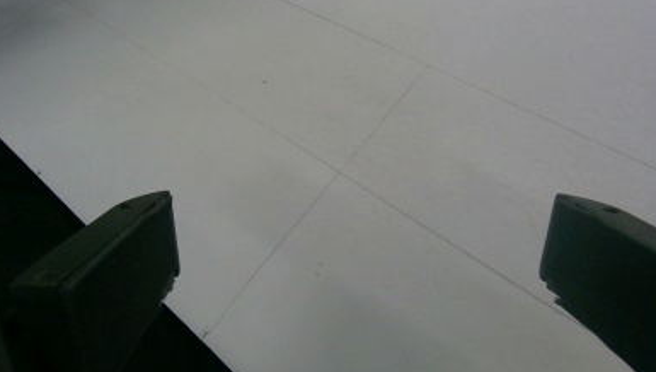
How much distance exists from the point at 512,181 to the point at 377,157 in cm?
7.2

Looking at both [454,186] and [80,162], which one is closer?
[454,186]

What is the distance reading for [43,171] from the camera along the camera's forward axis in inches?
9.00

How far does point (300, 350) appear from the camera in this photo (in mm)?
171

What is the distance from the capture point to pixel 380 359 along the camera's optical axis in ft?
0.544

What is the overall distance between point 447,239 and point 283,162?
0.098 m

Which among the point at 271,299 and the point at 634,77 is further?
the point at 634,77

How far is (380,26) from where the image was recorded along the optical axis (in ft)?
0.829

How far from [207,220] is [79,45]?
0.627 ft

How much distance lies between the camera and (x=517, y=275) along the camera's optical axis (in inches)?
6.89

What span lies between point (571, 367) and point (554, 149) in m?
0.108

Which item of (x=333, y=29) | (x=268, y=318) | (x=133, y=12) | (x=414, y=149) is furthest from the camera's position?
(x=133, y=12)

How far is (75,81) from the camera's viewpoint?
0.855 feet

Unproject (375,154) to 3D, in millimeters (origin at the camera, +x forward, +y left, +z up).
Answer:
(210, -27, 18)

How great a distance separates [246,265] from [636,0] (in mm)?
292

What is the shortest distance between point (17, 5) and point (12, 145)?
150mm

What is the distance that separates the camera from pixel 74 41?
27.9cm

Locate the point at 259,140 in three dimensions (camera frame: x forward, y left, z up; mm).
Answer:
(223, 41, 27)

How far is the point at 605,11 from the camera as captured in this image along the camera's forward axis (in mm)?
238

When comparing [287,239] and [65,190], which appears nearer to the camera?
[287,239]

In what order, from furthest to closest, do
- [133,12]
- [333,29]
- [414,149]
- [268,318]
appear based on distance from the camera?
1. [133,12]
2. [333,29]
3. [414,149]
4. [268,318]

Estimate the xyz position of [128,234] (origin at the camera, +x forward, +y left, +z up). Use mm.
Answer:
(70, 38, -9)

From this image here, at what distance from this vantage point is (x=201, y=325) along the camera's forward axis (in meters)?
0.180
